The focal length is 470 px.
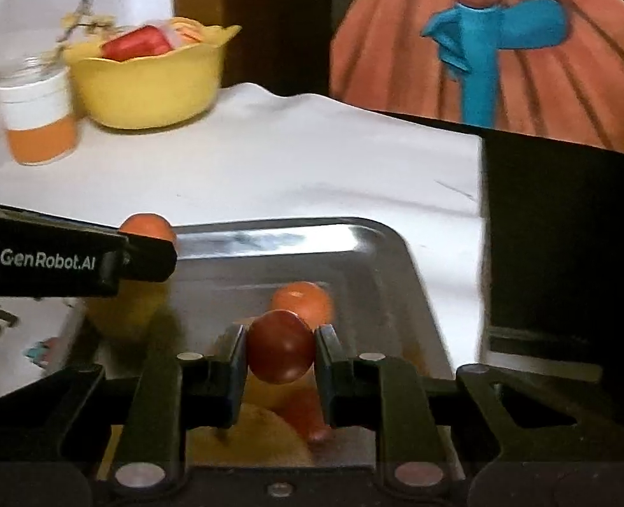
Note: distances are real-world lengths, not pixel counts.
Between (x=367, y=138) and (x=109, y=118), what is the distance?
0.290 meters

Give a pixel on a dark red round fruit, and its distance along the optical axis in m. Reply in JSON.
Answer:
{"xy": [280, 346], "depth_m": 0.132}

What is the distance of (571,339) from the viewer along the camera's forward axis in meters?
1.018

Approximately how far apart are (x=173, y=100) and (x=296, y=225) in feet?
0.839

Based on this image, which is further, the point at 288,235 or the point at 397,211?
the point at 397,211

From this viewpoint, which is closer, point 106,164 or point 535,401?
point 535,401

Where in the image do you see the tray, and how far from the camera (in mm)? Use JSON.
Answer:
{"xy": [365, 239], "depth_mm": 320}

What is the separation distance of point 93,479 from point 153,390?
28 mm

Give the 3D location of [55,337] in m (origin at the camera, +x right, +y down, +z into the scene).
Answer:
(-0.152, 0.052, 0.251)

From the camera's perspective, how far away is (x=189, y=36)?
52.4cm

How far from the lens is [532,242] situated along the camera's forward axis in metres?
0.911

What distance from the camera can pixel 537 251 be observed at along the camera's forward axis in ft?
3.010

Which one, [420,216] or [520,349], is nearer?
[420,216]

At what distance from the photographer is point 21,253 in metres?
0.098

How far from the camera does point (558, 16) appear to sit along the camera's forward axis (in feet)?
2.136

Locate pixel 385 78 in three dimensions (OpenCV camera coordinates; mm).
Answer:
(133, -308, 798)

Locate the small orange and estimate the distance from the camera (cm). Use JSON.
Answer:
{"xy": [304, 297], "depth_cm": 24.8}

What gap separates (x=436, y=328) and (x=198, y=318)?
13.4 centimetres

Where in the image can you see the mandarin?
(146,225)

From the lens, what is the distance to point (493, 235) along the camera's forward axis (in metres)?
0.923

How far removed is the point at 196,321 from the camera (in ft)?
0.880
